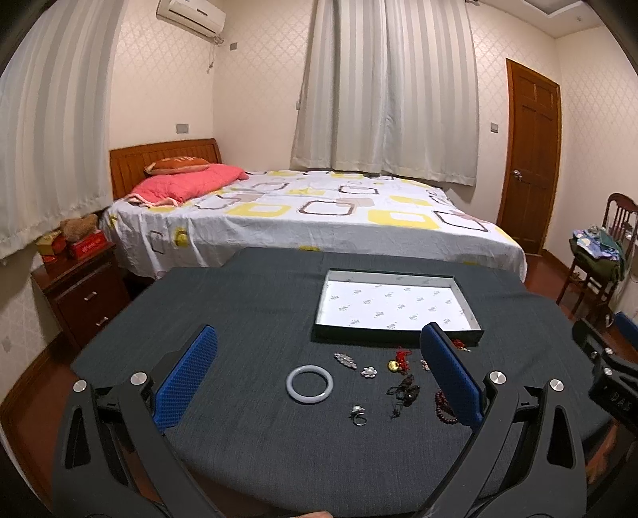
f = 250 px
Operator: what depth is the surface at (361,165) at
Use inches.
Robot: Approx. 77.7 in.
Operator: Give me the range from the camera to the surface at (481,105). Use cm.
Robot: Approx. 155.4 cm.
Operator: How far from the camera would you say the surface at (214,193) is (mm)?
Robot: Approx. 1332 mm.
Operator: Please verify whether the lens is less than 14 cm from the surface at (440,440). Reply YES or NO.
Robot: NO.
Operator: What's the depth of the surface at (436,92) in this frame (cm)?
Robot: Approx. 155.5 cm.
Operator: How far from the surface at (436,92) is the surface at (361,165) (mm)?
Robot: Approx. 972 mm.
